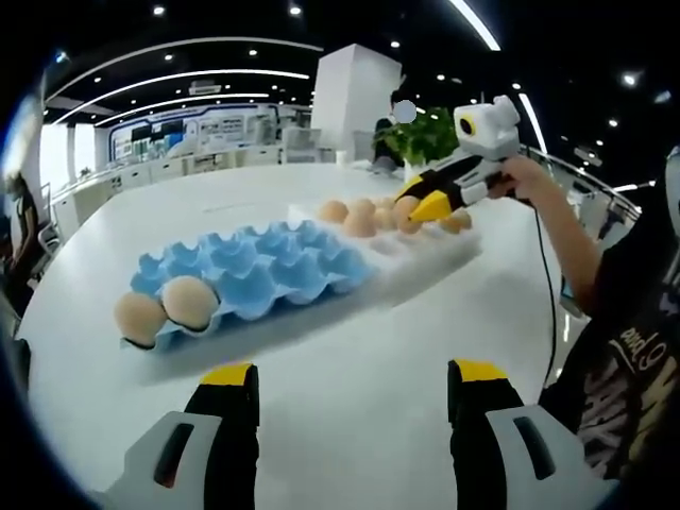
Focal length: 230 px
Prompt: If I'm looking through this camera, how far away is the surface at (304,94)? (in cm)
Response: 424.5 centimetres.

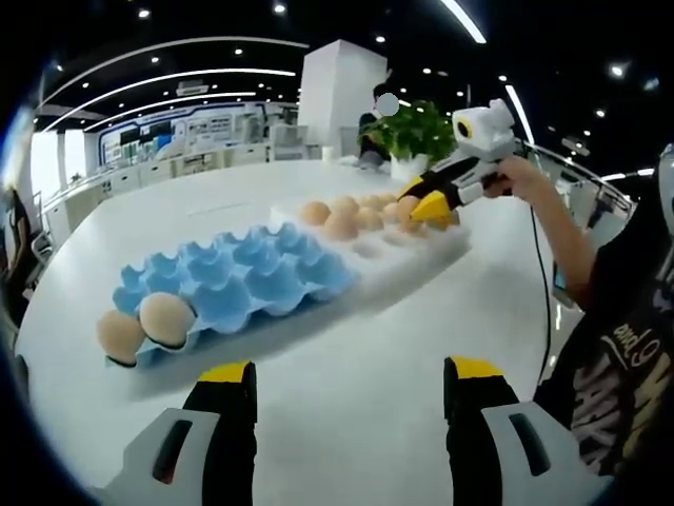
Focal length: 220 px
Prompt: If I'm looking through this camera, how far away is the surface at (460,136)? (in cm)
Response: 24.3 centimetres.

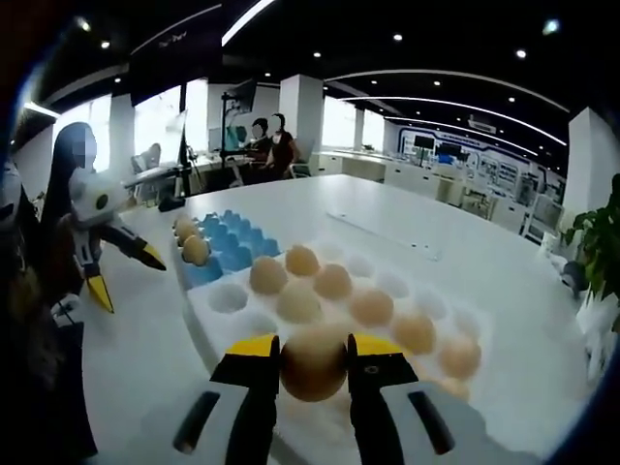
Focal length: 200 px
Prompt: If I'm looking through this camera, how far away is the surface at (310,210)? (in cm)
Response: 54.7 centimetres.

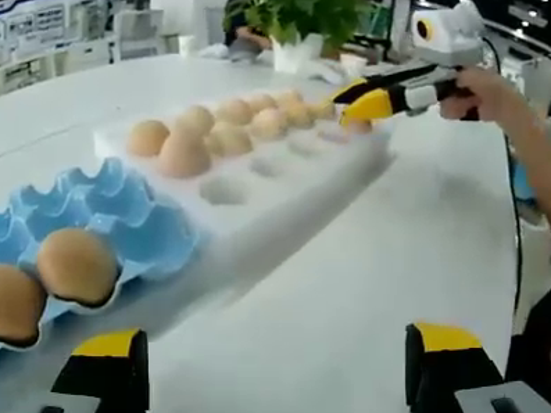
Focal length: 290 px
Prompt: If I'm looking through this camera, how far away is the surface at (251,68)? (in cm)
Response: 75.9 centimetres.

